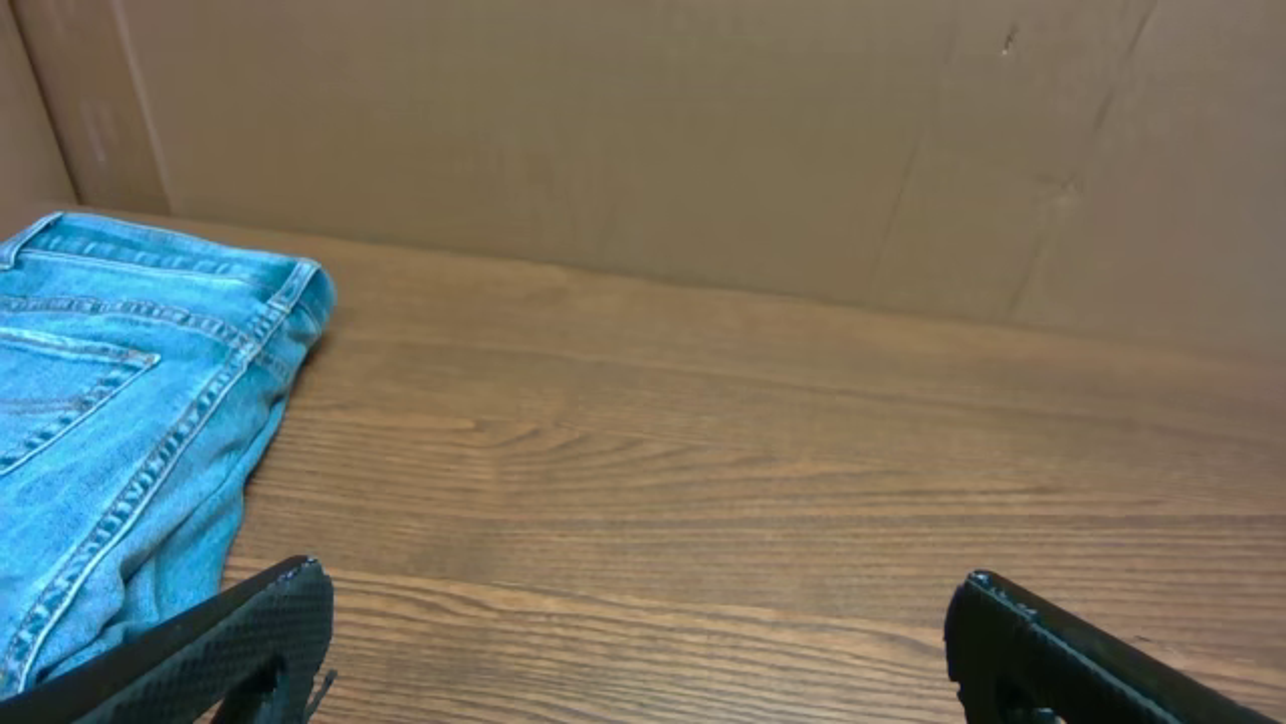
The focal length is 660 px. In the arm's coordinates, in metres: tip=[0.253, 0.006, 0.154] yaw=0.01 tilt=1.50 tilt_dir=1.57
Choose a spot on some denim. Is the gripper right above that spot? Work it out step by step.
Denim: at (163, 324)
Where the gripper would land: below the image
Gap right in the image ≈ -0.246 m
Gap up in the image ≈ 0.247 m
Image right, in the arm's axes = (cos(yaw), sin(yaw)) = (cos(0.01), sin(0.01)) = (1.000, 0.010)
Image up, in the arm's axes = (-sin(yaw), cos(yaw)) = (-0.010, 1.000)
Move = gap right × image right + gap up × image up = -0.246 × (1.000, 0.010) + 0.247 × (-0.010, 1.000) = (-0.248, 0.245) m
Goal = tip + move = (0.253, 0.006) + (-0.248, 0.245) = (0.005, 0.251) m
Distance to move = √((-0.248)² + 0.245²) = 0.349 m
Lined up (within 0.02 m)? 0.349 ≥ 0.02, so no
